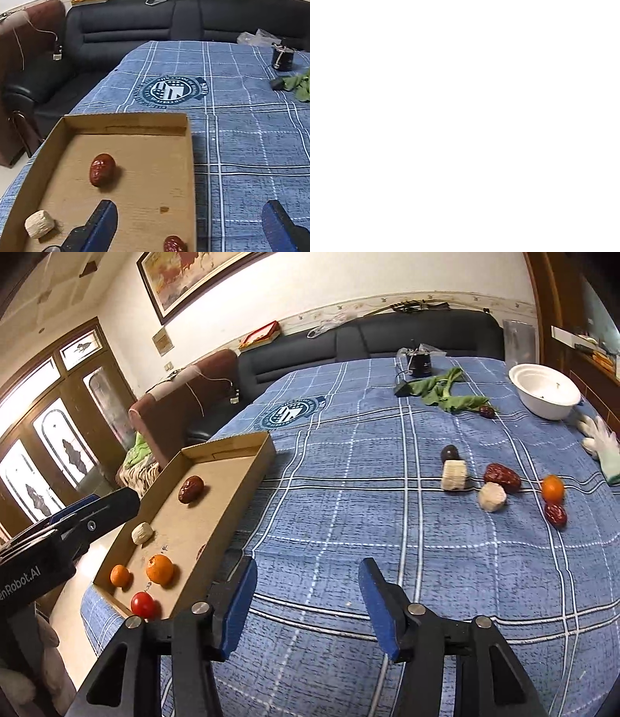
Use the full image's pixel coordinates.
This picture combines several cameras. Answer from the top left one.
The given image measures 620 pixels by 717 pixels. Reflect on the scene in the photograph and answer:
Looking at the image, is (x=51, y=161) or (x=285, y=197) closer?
(x=285, y=197)

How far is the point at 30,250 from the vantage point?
0.225 meters

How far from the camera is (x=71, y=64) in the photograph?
5.002ft

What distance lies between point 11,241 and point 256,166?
33.0 cm

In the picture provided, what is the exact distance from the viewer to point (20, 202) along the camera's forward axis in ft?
0.817

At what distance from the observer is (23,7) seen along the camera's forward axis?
5.901ft

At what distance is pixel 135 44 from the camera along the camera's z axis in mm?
1421

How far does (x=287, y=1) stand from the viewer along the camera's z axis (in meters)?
1.146

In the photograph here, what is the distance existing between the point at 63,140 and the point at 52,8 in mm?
1667

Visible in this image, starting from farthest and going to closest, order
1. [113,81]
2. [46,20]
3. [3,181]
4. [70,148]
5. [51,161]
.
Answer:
[46,20] → [3,181] → [113,81] → [70,148] → [51,161]

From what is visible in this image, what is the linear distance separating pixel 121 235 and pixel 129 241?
1.2 cm

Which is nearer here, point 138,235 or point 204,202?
point 138,235

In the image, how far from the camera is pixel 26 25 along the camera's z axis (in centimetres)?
134.0

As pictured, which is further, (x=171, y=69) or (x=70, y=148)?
(x=171, y=69)

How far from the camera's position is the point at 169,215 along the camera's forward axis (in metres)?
0.255

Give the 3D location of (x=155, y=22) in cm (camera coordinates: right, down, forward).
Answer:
(-1.4, -62.8, 136.2)

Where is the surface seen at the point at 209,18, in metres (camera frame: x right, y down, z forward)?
(0.299, -0.635, 1.270)

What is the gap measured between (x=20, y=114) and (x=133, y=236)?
1.374m

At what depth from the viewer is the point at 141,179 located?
0.301m

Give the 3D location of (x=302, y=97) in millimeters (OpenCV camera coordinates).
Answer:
(305, -63, 424)

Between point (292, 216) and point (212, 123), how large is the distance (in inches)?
7.98

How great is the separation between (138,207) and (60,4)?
6.355ft

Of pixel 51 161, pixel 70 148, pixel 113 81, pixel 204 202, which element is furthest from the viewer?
pixel 113 81
